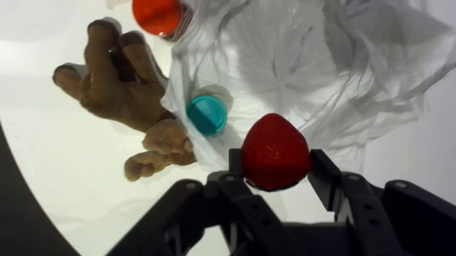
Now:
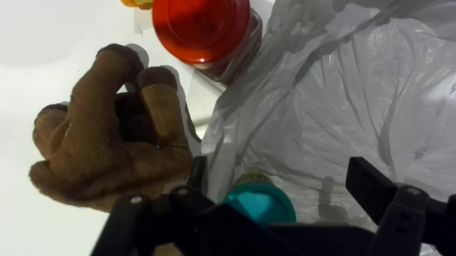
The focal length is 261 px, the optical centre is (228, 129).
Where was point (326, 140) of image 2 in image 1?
[242, 68]
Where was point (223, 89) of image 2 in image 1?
[174, 43]
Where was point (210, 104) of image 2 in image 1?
[167, 52]
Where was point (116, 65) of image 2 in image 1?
[105, 35]
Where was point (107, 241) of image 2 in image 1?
on the gripper
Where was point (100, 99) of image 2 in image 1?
[103, 58]
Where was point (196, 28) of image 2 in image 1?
[158, 18]
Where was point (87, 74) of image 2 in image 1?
[89, 43]
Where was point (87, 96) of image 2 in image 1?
[96, 57]
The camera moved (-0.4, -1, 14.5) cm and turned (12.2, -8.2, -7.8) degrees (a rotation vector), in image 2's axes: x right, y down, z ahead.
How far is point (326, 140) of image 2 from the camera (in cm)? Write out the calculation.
Same point in image 1: (242, 68)
Lens distortion: small
With the camera's turn undone = (242, 68) rotated by (-12.2, 8.2, 7.8) degrees = (284, 129)
Shift in x = 284 - 326 = -42 px
Pixels from centre = 284 - 228 = 56 px
Depth = (focal length · move right - pixels from centre · move ahead) / shift = (261 · (-0.4) - 56 · 14.5) / (-42) = (-104.4 - 812) / (-42) = -916.4 / (-42) = 21.8 cm
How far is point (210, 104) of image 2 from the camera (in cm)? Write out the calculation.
Same point in image 1: (167, 52)
Lens distortion: small
With the camera's turn undone = (167, 52) rotated by (-12.2, 8.2, 7.8) degrees = (214, 106)
Shift in x = 214 - 210 = 4 px, too small to triangulate
Depth ≈ 22.3 cm
